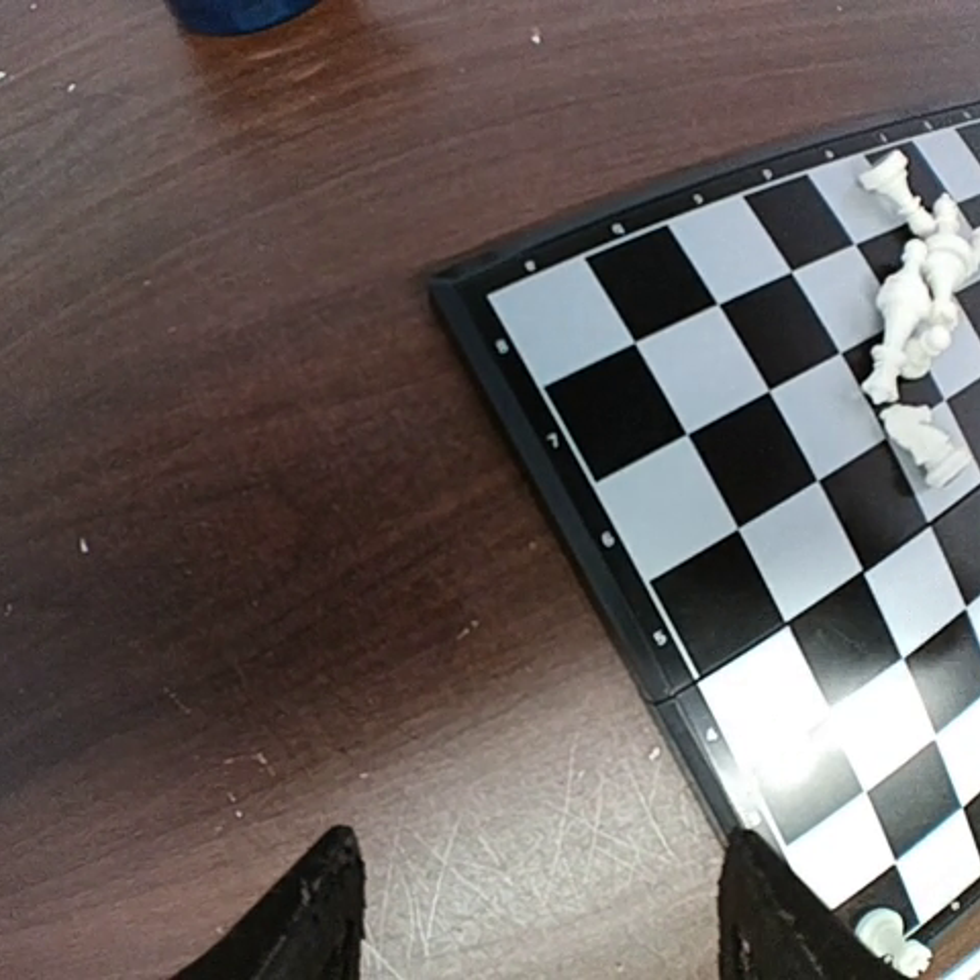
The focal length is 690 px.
Query: In the end effector frame, what up/down move lines me up with the white pawn located at column 878, row 929? Measure in m.
Result: 0.111 down
Query: Question for the scene: gripper goes 0.048 meters ahead in its facing direction — is the board located at column 838, row 627 still beyond it?
Result: yes
Query: Checking alignment with the board located at column 838, row 627: does the arm go left or right?
Result: right
Query: Which direction and how far sideways to align the fingertips with the white pawn located at column 878, row 929? Measure in m.
Result: 0.110 to the right
Query: How far ahead, along the approach direction, is the white pawn located at column 878, row 929 from the gripper fingers? Measure in m.
Result: 0.043
